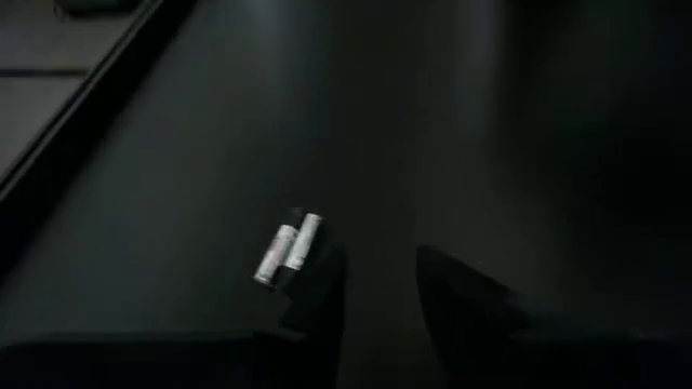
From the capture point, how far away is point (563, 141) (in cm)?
19.3

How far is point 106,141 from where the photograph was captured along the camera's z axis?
270 mm

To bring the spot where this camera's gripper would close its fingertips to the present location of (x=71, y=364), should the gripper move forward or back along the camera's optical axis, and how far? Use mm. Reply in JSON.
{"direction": "back", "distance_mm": 74}

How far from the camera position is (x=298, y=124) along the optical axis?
239 mm

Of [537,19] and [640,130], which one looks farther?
[537,19]

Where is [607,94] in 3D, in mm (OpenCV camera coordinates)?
(152, -61, 204)

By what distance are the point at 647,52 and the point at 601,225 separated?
0.432 feet

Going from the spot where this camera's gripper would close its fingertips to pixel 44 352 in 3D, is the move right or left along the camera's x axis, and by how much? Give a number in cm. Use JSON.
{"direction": "left", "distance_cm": 4.0}

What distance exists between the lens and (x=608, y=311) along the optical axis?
14.6 cm

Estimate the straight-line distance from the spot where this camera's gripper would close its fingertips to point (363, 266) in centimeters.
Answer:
6.9

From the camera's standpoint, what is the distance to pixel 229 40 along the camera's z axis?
0.311 metres

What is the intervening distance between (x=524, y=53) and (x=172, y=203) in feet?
0.829

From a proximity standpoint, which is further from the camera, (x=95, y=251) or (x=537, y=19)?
(x=537, y=19)

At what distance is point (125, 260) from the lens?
0.676 ft

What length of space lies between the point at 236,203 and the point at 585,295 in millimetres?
186

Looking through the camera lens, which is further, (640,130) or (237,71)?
(237,71)

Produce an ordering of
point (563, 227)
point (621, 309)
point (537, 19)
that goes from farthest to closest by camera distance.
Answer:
point (537, 19) > point (563, 227) > point (621, 309)

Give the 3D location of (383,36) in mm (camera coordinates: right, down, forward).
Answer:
(27, -126, 273)

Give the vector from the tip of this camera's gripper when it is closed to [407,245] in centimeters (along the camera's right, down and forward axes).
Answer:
(2.0, 0.5, 6.8)

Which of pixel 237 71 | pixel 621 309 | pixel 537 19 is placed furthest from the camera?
pixel 237 71

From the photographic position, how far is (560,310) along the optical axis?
5.87 inches

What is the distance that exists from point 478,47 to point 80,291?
0.298 m

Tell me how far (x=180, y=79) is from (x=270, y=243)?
0.189m

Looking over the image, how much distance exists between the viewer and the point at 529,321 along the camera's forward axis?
0.197 feet

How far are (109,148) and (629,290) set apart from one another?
33.2 centimetres

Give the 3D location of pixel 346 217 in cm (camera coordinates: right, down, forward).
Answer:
(-0.1, 1.1, 19.3)

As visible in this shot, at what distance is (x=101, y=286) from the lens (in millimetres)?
200
